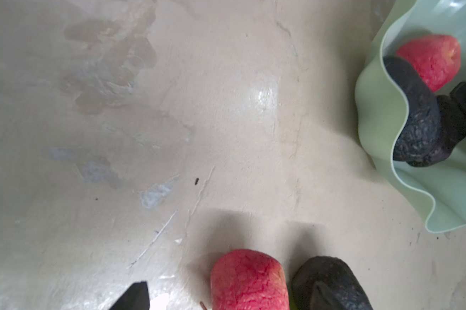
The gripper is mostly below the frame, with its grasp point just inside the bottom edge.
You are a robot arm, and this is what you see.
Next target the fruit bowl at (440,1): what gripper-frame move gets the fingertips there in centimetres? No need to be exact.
I'd say 22 cm right, 12 cm up and 22 cm forward.
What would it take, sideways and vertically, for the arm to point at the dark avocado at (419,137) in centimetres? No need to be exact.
I'd say 16 cm right and 1 cm up.
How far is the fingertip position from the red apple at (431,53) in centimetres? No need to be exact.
Looks like 28 cm.
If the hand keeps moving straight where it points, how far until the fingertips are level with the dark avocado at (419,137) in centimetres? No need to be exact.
Still 13 cm.
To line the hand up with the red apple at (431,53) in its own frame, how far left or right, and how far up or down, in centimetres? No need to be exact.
To center the red apple at (431,53) on the tool axis, the gripper moves 20 cm right and 7 cm up.
